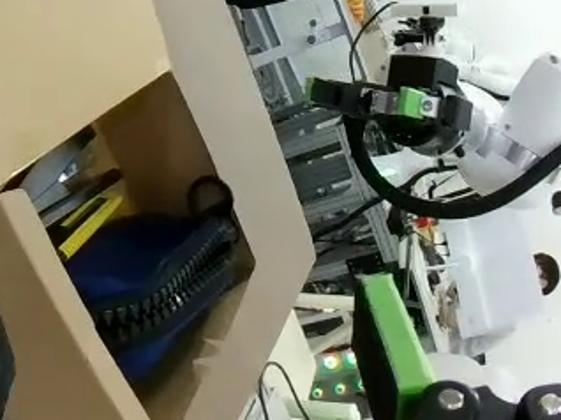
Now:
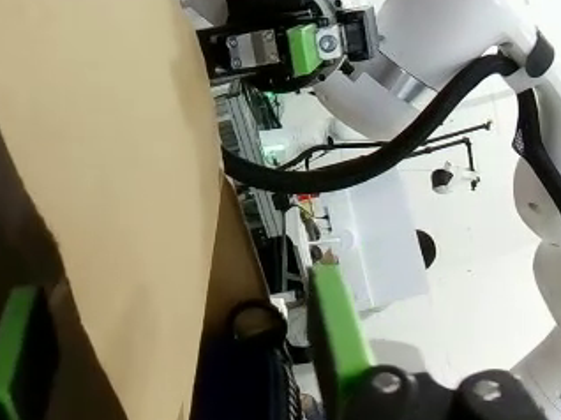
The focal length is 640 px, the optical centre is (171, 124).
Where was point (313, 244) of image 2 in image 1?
[431, 269]
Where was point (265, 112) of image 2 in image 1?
[378, 140]
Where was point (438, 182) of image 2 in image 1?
[557, 204]
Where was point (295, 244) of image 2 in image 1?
[413, 271]
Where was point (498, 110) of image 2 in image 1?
out of view
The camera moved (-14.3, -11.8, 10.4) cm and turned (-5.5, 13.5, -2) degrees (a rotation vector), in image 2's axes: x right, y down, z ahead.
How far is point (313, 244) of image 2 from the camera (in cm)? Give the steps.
Match in image 1: (431, 269)
Lens distortion: too large to triangulate
Depth ≈ 256.2 cm
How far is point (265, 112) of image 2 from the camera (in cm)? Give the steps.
Match in image 1: (378, 140)
Lens distortion: too large to triangulate
Depth ≈ 251.8 cm
